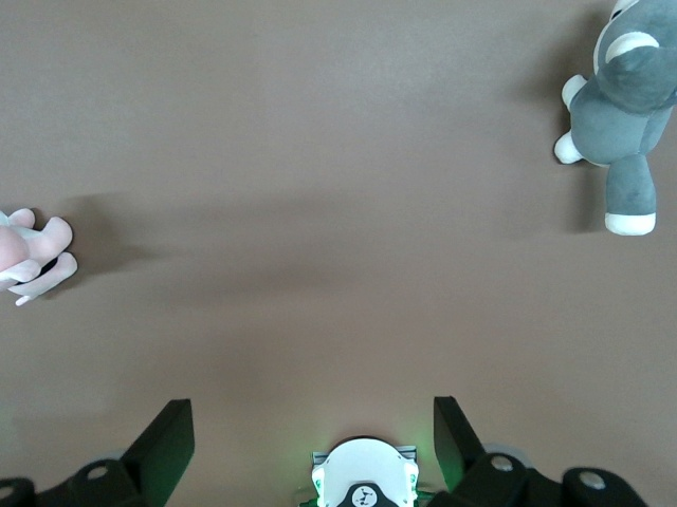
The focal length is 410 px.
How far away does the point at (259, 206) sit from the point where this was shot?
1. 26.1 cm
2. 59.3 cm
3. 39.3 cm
2

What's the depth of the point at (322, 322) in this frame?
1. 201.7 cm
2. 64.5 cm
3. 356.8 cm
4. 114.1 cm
2

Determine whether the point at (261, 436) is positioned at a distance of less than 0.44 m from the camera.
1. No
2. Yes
1

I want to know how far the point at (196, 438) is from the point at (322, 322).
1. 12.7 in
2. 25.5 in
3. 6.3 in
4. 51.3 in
1

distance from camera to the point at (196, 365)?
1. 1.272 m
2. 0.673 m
2

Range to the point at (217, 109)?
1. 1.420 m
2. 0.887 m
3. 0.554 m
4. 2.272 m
3

